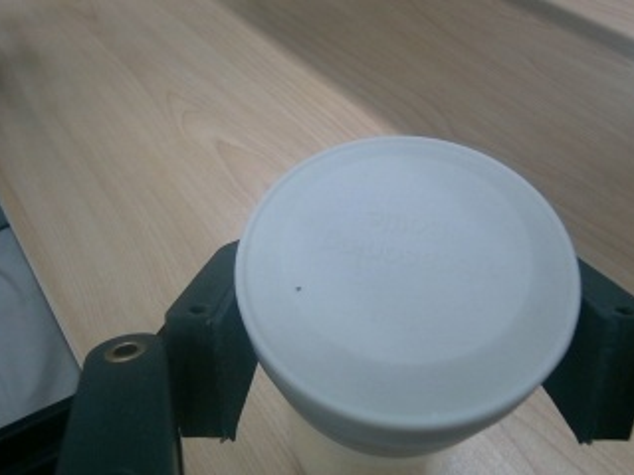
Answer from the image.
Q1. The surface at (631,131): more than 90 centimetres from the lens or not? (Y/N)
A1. N.

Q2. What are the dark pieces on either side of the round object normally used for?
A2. They are gripper fingers, used for grasping and holding objects.

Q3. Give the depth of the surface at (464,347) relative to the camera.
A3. 6.9 centimetres.

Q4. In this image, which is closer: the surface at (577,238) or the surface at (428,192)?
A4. The surface at (428,192).

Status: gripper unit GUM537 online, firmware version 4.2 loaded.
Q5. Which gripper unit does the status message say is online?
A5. The gripper unit online is GUM537.

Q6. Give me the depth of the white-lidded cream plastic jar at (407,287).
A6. 7.6 centimetres.

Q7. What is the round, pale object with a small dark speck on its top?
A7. It is the white lid of a container.

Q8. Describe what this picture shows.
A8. A container with a round white lid sits between two dark gripper fingers, above a light wood-grain surface.

